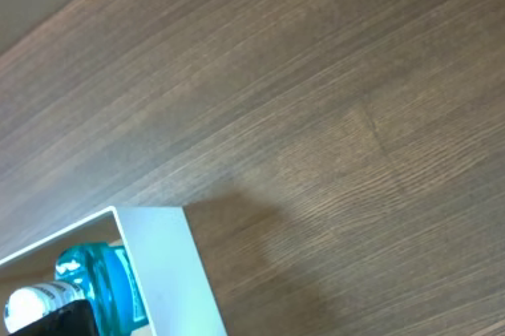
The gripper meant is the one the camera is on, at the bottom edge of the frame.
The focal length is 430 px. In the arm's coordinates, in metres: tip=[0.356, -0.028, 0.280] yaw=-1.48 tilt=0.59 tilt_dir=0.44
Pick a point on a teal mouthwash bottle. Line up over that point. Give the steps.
Teal mouthwash bottle: at (96, 279)
Spot straight below the gripper: (390, 244)
Error right in the image: about -0.196 m
Error up in the image: about -0.022 m
Image right, in the arm's axes = (cos(yaw), sin(yaw)) = (cos(-1.48), sin(-1.48)) = (0.091, -0.996)
Image up, in the arm's axes = (-sin(yaw), cos(yaw)) = (0.996, 0.091)
Move = error right * image right + error up * image up = -0.196 * (0.091, -0.996) + (-0.022) * (0.996, 0.091) = (-0.040, 0.193) m
Target = tip + move = (0.356, -0.028) + (-0.040, 0.193) = (0.316, 0.165) m
Length of the move = sqrt((-0.040)^2 + 0.193^2) = 0.197 m
Lined up before the move (within 0.02 m)? 0.197 >= 0.02, so no
